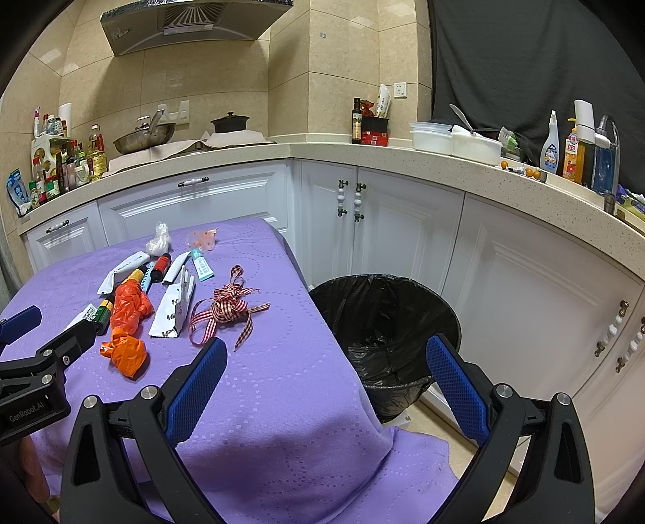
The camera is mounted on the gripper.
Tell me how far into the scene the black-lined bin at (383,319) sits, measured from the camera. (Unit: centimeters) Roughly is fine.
52 cm
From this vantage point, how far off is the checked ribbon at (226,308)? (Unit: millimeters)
242 mm
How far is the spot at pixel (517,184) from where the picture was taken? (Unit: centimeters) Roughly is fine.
31 cm
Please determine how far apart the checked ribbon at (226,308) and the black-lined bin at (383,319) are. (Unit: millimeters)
365 mm
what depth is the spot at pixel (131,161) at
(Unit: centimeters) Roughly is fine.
68 cm
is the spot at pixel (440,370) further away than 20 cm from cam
nope
